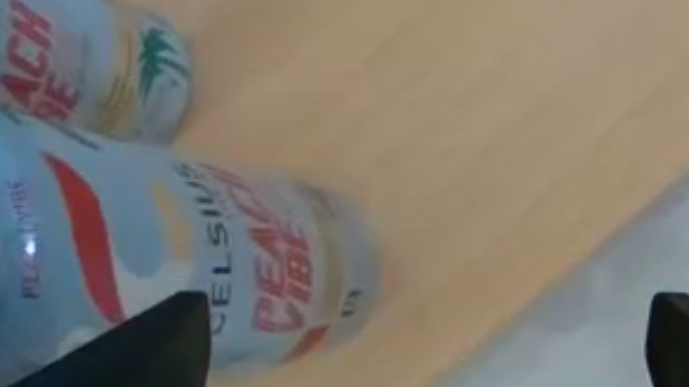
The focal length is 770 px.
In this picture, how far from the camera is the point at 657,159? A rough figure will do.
That's 23cm.
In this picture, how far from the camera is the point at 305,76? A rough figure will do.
That's 27cm.
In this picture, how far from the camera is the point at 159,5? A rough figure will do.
That's 29cm.
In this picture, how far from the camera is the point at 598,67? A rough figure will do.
That's 24cm.
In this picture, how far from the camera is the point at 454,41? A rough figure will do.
That's 26cm.
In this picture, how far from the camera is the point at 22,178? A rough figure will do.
That's 12cm.
